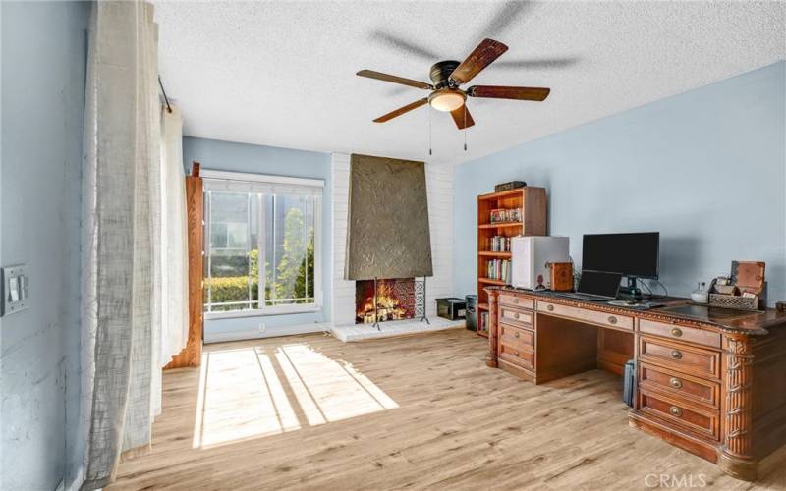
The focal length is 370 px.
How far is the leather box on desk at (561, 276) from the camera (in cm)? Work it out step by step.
Endpoints: (561, 262), (561, 291)
Real span ≈ 27.7 cm
Span in pixels = 291 − 262 = 29 px
Distance = focal length × real span ÷ span in pixels = 370 × 27.7 ÷ 29 = 353.4 cm
